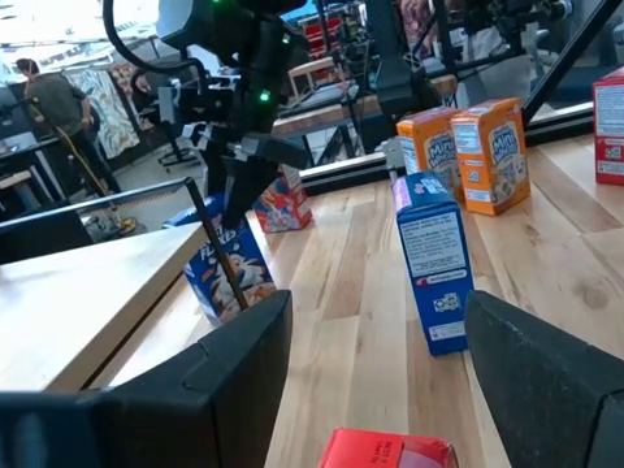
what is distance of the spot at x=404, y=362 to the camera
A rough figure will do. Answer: 325 millimetres.
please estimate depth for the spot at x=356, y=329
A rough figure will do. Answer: 382 millimetres.
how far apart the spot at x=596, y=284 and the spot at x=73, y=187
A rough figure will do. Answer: 4221 millimetres.
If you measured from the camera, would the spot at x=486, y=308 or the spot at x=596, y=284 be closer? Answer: The spot at x=486, y=308.
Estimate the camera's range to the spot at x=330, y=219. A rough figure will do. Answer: 643 millimetres.
